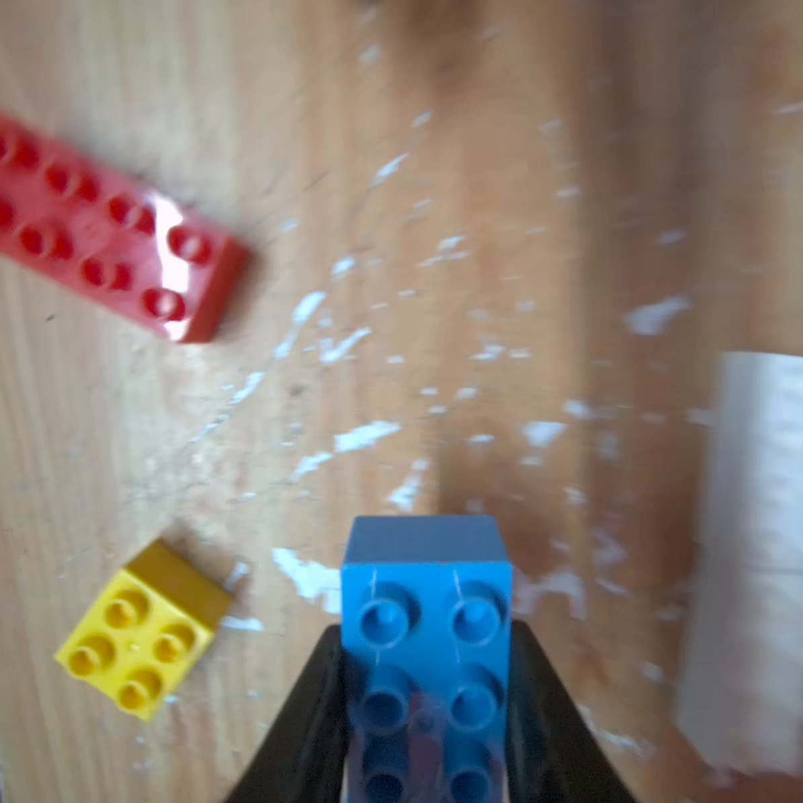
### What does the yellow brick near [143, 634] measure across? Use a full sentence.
Side to side, the width of the yellow brick near [143, 634] is about 33 mm.

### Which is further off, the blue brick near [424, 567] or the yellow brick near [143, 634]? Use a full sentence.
From the camera's viewpoint, the farther of the blue brick near [424, 567] and the yellow brick near [143, 634] is the yellow brick.

